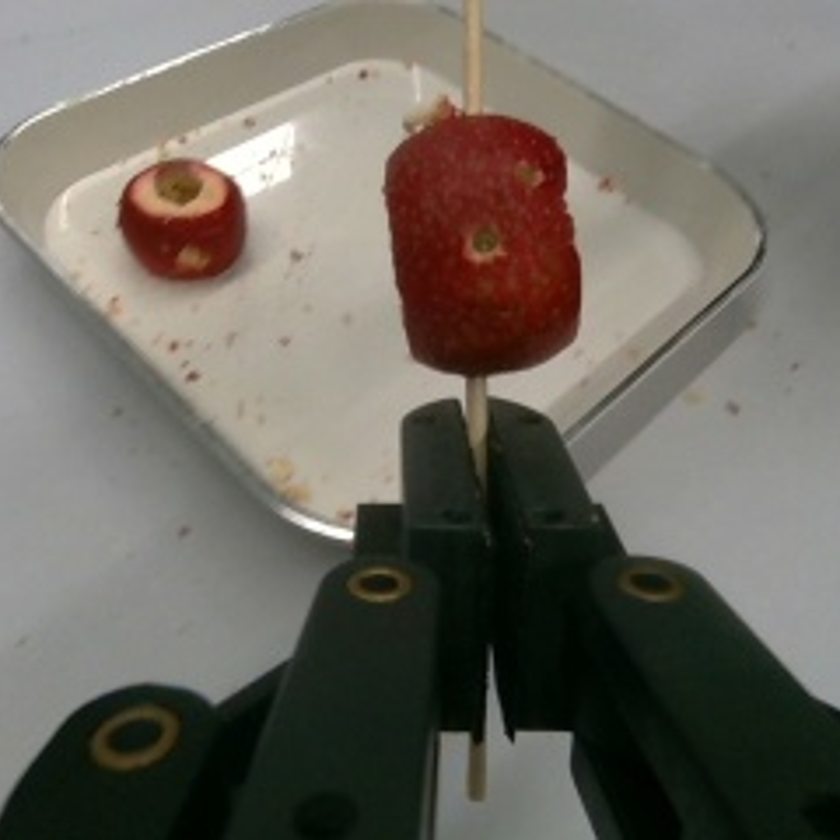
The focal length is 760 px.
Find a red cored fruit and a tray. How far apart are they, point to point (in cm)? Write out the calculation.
Red cored fruit: pixel (183, 208), depth ≈ 17.0 cm
Tray: pixel (264, 344), depth ≈ 17.3 cm
Gap across the image ≈ 3.5 cm
Depth gap = 17.3 − 17.0 = 0.3 cm
Distance = √(gap across the image² + depth gap²) = √(3.5² + 0.3²) = 3.5 cm
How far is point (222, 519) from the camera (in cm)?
15.0
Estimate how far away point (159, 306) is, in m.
0.18
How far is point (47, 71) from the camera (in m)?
0.23
